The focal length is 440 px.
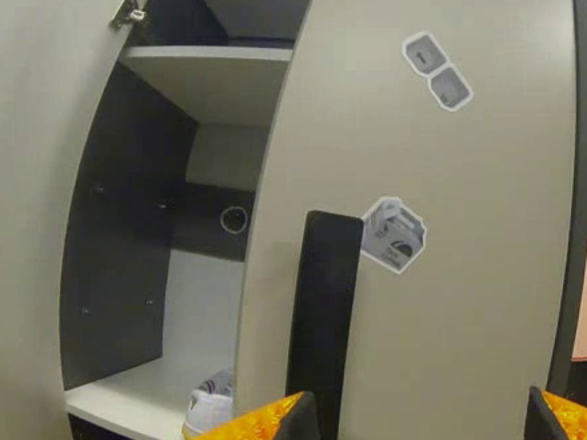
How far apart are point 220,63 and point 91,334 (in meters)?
0.396

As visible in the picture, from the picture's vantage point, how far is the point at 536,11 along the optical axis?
293mm

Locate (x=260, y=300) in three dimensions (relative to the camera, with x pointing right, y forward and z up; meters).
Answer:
(-0.021, 0.252, -0.054)

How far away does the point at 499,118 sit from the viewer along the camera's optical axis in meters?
0.280

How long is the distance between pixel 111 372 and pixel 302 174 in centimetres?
47.4

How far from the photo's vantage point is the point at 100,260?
1.649 feet

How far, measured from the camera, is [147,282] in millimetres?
618

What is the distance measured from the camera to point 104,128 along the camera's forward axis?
46.1 centimetres

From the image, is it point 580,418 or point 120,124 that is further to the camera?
point 120,124

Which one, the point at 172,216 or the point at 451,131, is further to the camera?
the point at 172,216

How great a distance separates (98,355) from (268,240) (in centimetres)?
40.2

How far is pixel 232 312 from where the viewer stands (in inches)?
25.93

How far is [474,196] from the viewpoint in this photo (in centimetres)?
27.4

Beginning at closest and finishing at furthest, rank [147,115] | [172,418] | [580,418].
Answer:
[580,418]
[172,418]
[147,115]

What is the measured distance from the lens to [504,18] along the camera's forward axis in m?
0.288

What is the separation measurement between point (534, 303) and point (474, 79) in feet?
0.651

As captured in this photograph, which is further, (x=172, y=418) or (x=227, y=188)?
(x=227, y=188)

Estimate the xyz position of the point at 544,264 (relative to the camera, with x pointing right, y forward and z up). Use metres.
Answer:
(0.185, 0.276, -0.039)

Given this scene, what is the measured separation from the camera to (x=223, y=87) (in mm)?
509

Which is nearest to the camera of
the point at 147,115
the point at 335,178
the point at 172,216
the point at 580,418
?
the point at 580,418

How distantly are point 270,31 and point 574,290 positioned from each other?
1.942ft

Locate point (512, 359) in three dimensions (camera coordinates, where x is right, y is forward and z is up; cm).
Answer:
(15.5, 26.9, -12.0)

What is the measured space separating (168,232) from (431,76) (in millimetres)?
504
